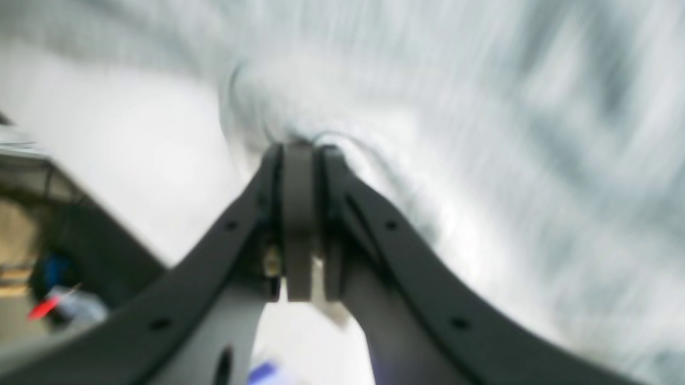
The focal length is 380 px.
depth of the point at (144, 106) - 26.4 centimeters
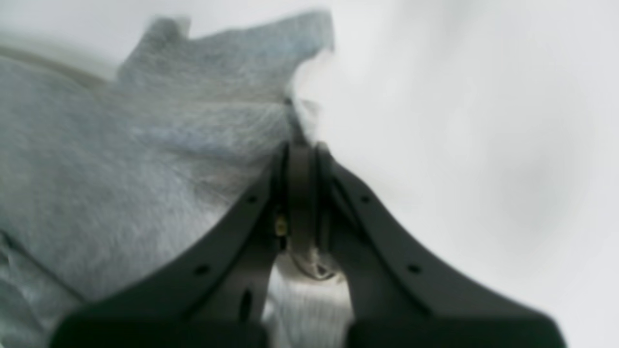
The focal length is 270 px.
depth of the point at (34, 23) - 21.5 centimeters
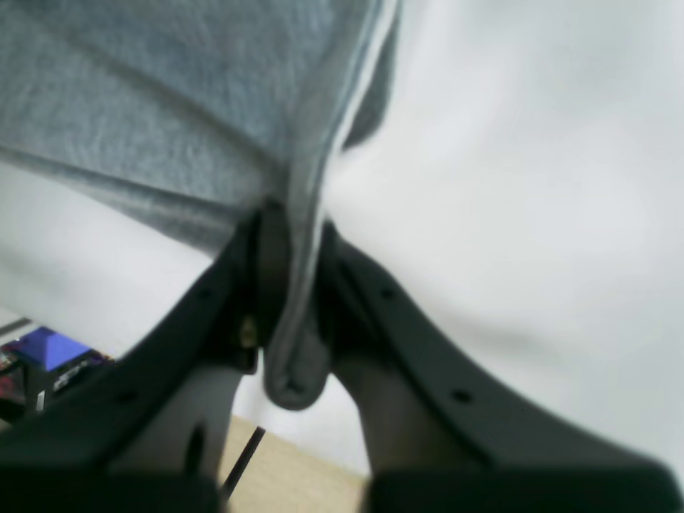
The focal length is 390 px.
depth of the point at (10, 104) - 12.3 centimeters
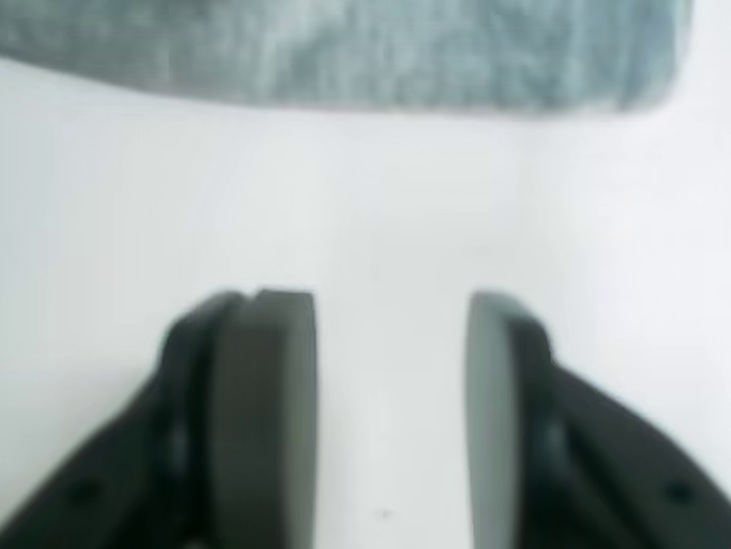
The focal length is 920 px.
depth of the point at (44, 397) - 16.0 centimeters
